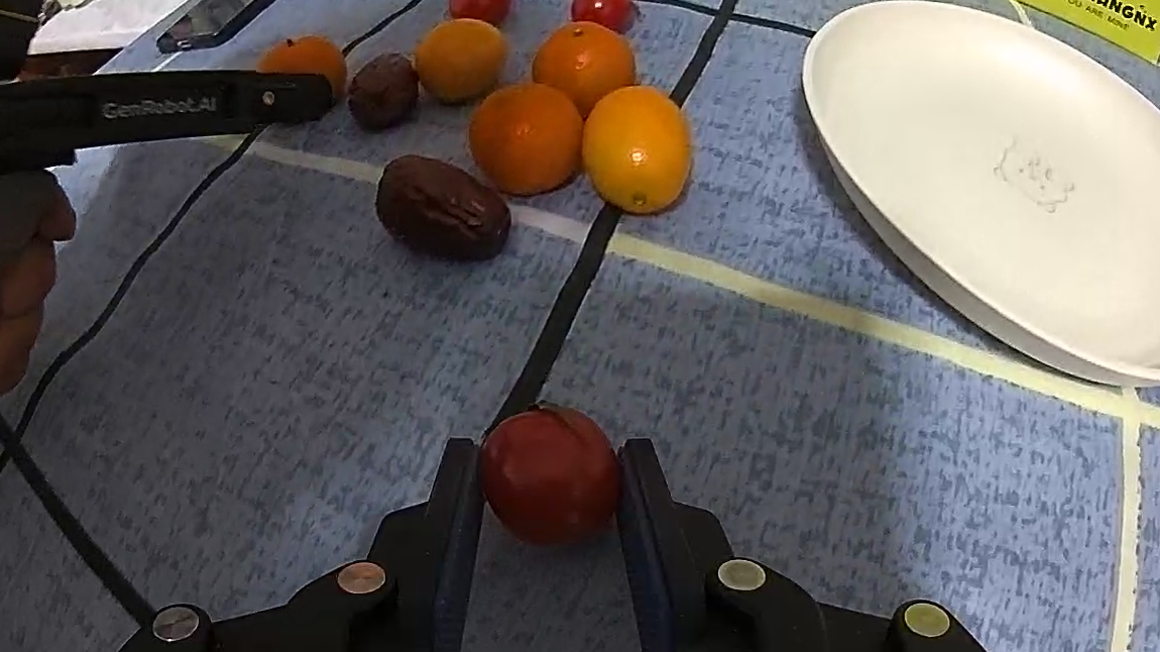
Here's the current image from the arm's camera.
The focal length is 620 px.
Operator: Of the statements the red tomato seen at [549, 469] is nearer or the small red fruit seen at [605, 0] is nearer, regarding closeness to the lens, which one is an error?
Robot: the small red fruit is nearer
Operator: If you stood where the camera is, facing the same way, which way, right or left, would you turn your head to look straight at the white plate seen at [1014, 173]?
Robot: right
